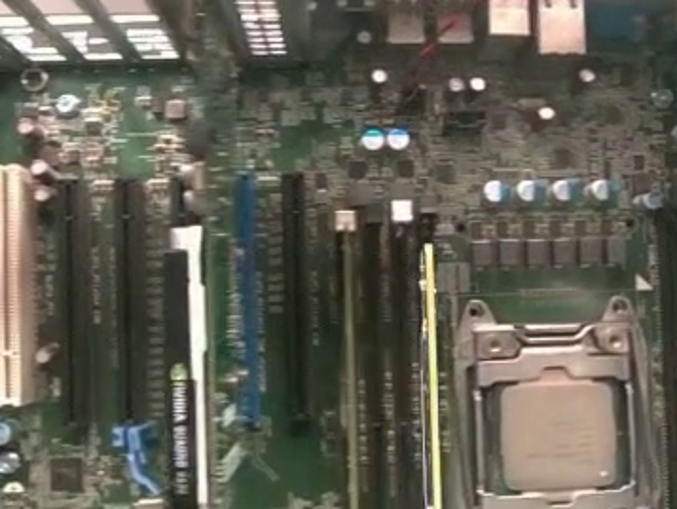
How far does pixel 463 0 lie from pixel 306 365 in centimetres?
14.6

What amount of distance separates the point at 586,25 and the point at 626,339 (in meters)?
0.120

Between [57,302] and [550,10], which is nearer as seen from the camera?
[550,10]

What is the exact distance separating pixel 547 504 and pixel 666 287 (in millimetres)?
95

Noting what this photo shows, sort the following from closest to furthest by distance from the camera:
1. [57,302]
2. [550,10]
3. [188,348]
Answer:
1. [188,348]
2. [550,10]
3. [57,302]

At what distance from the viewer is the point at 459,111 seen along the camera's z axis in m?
0.281

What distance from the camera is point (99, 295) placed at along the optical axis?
0.935 ft

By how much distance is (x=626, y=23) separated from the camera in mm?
286

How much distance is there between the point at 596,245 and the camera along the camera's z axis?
280 mm

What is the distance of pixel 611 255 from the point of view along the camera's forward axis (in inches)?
10.99

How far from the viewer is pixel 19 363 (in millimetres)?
270

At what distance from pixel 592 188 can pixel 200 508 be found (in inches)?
7.07

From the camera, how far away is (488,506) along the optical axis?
0.893 ft

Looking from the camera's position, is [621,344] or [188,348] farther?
[621,344]

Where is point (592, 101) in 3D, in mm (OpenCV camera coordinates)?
(100, -60, 291)

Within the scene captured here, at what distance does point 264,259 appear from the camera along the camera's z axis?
0.943ft

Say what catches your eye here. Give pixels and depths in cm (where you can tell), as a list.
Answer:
- CPU socket [552, 432]: 27.3 cm
- ram [433, 424]

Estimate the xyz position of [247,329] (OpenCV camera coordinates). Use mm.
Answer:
(-33, 28, 278)
